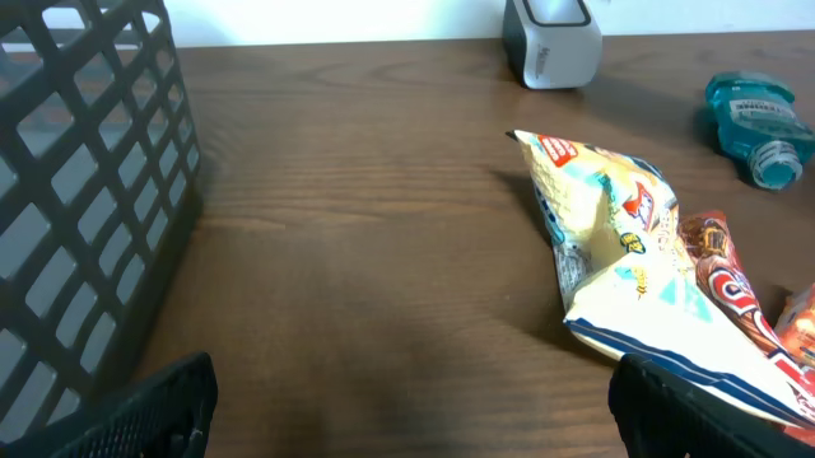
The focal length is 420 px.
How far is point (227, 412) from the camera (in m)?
0.21
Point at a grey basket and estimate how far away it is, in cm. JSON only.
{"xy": [80, 230], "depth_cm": 17.7}
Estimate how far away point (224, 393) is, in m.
0.22
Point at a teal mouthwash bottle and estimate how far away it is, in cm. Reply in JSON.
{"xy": [765, 139], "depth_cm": 35.6}
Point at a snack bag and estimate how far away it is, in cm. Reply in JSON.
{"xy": [641, 311], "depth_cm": 18.2}
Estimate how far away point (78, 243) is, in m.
0.17
